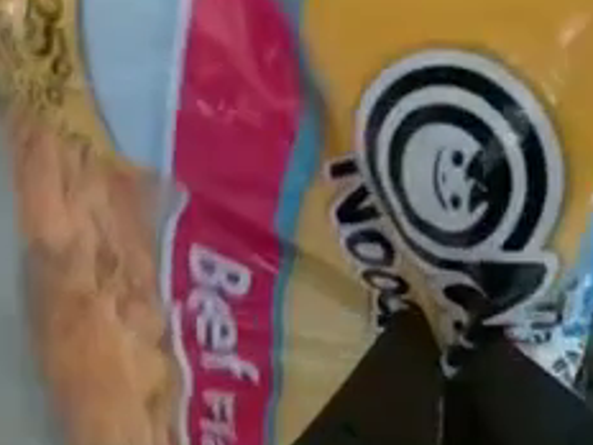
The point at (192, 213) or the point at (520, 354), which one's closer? the point at (520, 354)
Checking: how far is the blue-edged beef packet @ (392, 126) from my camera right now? about 96mm
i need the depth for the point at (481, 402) about 77mm
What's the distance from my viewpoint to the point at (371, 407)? about 77mm
